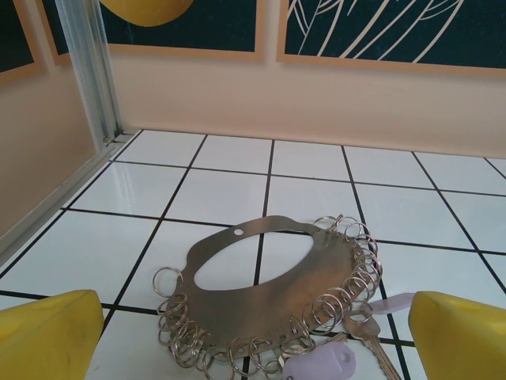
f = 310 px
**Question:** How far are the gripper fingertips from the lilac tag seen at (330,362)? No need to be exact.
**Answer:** 14 cm

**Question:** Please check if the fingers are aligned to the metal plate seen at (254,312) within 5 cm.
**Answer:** no

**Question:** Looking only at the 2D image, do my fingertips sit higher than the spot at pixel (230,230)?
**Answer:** no

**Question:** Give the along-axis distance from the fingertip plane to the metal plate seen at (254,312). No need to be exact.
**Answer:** 9 cm

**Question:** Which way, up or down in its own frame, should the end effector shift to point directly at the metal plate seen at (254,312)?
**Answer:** down

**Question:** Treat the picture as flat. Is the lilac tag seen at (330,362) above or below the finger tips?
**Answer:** below

